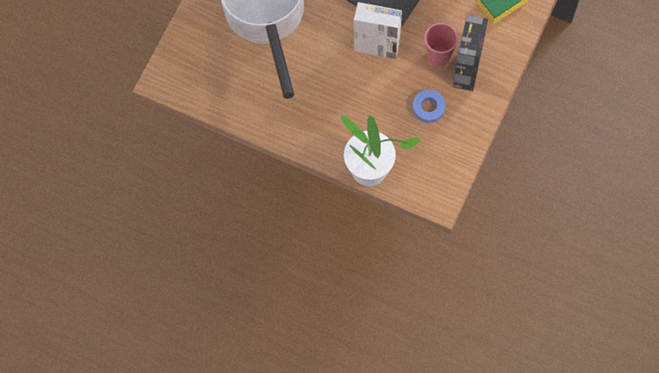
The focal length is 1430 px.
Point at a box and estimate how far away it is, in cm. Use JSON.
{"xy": [377, 30], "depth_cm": 281.2}
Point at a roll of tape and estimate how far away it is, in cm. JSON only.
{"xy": [429, 97], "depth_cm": 288.0}
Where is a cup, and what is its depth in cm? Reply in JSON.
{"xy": [440, 43], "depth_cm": 291.7}
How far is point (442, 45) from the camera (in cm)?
292.0
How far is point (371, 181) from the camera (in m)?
2.780
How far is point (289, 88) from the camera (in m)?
2.779
